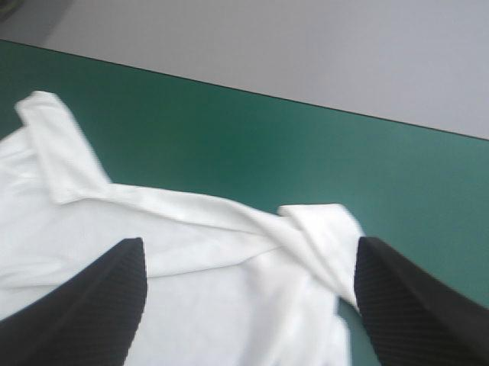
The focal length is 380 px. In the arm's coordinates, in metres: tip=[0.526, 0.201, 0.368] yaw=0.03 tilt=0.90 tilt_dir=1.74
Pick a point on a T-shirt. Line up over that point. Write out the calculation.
T-shirt: pixel (247, 281)
Going straight down, the gripper lands at: (292, 343)
Offset right in the image ≈ -0.043 m
Offset up in the image ≈ 0.057 m
Image right, in the arm's axes = (cos(yaw), sin(yaw)) = (cos(0.03), sin(0.03)) = (1.000, 0.030)
Image up, in the arm's axes = (-sin(yaw), cos(yaw)) = (-0.030, 1.000)
Move = offset right * image right + offset up * image up = -0.043 * (1.000, 0.030) + 0.057 * (-0.030, 1.000) = (-0.045, 0.056) m
New position = tip + move = (0.526, 0.201) + (-0.045, 0.056) = (0.481, 0.257) m
Distance to move = sqrt((-0.045)^2 + 0.056^2) = 0.072 m
Lined up to begin with (within 0.02 m)? 0.072 >= 0.02, so no
